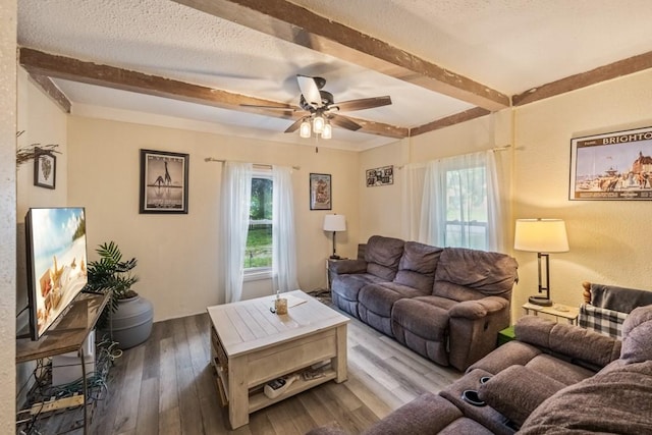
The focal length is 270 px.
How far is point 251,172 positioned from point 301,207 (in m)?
0.97

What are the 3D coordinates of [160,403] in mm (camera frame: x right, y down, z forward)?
(-1176, 1324, 1936)

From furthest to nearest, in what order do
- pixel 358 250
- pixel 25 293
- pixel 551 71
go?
pixel 358 250 > pixel 551 71 > pixel 25 293

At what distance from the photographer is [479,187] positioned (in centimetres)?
310

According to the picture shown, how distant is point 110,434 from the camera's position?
1677 millimetres

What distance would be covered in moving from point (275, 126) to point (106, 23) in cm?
218

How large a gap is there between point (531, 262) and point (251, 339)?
9.07ft

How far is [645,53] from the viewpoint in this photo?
201 centimetres

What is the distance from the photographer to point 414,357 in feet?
8.36

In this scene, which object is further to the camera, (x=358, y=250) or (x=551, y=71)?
(x=358, y=250)

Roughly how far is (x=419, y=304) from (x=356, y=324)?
91 centimetres

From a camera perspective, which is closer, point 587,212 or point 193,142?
point 587,212

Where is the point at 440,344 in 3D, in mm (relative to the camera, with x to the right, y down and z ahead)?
(985, 1094, 2342)

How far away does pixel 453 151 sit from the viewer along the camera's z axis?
3402 millimetres

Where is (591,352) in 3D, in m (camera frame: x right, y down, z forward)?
(1.51, 0.77, 1.55)

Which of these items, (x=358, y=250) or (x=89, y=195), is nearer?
(x=89, y=195)

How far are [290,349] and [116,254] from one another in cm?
223

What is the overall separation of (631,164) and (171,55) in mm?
3597

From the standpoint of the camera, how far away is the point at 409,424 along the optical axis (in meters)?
1.14

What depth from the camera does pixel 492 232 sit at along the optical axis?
291 cm

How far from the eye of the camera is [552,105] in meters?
2.54

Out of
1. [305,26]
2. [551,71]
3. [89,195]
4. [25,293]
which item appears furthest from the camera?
[89,195]

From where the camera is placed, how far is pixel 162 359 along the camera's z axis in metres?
2.51
